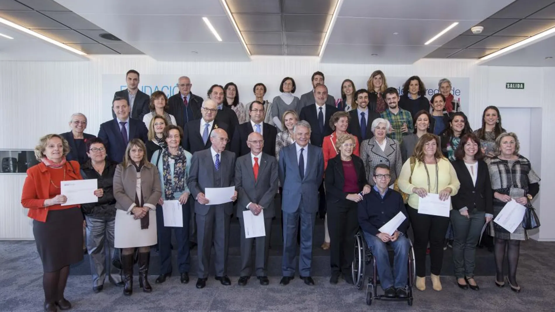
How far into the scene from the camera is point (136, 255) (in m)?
4.22

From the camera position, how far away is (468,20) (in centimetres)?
436

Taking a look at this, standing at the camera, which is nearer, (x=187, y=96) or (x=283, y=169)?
(x=283, y=169)

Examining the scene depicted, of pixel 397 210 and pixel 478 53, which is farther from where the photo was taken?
pixel 478 53

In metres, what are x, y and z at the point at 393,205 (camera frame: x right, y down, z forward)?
(1.26, 0.54, 3.82)

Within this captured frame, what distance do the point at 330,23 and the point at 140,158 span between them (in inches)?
124

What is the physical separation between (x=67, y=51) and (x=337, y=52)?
15.7 ft

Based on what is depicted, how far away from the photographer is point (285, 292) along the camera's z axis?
3967 millimetres

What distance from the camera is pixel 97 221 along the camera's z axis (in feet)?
12.8

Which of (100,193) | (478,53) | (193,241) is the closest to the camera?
(100,193)

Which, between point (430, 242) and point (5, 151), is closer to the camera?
point (430, 242)

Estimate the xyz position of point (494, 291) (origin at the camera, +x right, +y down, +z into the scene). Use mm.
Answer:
(2513, 1576, 4062)

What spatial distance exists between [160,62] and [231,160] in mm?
3887

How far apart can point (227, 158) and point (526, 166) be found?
346 cm

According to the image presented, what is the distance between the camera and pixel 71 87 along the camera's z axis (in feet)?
22.6

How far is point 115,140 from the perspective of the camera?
4477 mm

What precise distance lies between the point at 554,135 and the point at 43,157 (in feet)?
28.0

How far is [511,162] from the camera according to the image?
13.4ft

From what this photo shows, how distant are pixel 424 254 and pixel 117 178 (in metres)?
3.55

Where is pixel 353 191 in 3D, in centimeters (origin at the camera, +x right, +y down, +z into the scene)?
(86, 40, 396)

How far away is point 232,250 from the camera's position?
481 cm

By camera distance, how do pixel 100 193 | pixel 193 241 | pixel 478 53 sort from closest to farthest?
pixel 100 193
pixel 193 241
pixel 478 53

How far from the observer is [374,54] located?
620 centimetres
